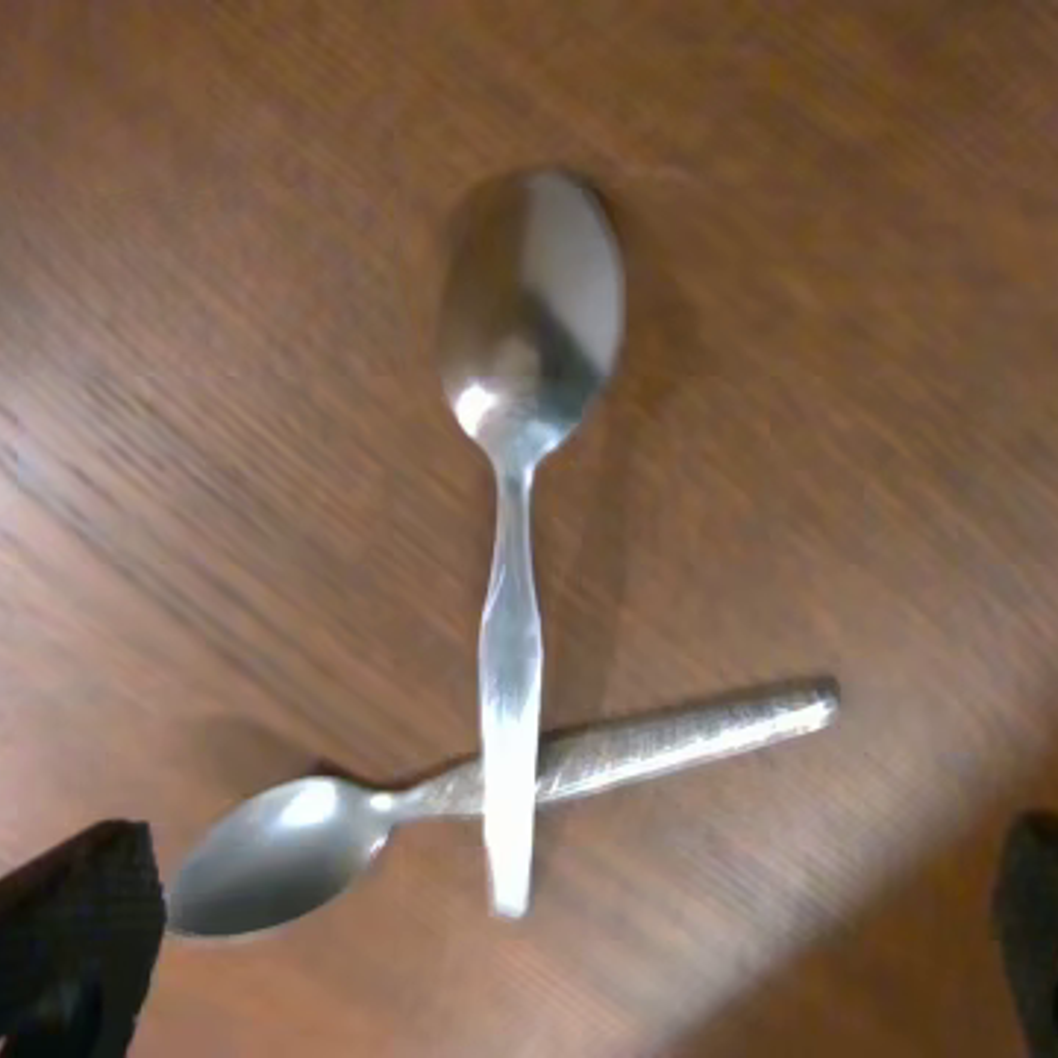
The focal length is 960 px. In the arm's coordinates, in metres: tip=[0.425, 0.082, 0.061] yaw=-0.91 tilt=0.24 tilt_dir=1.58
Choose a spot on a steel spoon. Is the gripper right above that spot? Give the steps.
Steel spoon: pixel (533, 312)
Going straight down, the gripper lands at: (665, 602)
Error right in the picture ≈ -0.022 m
Error up in the picture ≈ 0.048 m
Picture right, in the arm's axes = (cos(yaw), sin(yaw)) = (cos(-0.91), sin(-0.91)) = (0.614, -0.790)
Picture up, in the arm's axes = (-sin(yaw), cos(yaw)) = (0.790, 0.614)
Move = error right × picture right + error up × picture up = -0.022 × (0.614, -0.790) + 0.048 × (0.790, 0.614) = (0.024, 0.047) m
New position = tip + move = (0.425, 0.082) + (0.024, 0.047) = (0.449, 0.129) m
Distance to move = √(0.024² + 0.047²) = 0.053 m
Lined up (within 0.02 m)? 0.053 ≥ 0.02, so no
